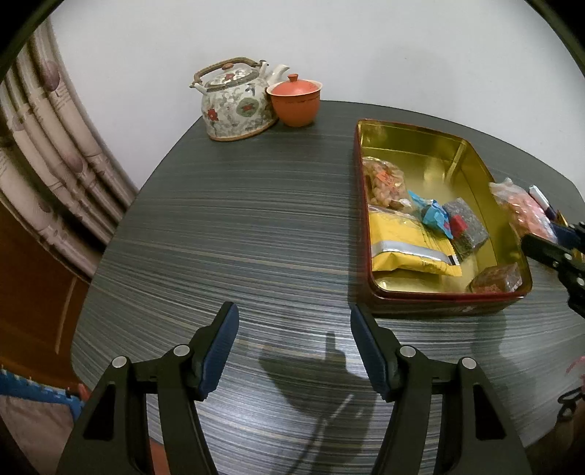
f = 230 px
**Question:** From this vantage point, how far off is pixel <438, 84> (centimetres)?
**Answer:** 29.0

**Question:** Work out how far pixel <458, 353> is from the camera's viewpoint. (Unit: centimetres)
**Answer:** 14.4

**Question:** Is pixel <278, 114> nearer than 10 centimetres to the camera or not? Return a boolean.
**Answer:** false

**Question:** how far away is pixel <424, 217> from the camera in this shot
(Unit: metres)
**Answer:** 0.195

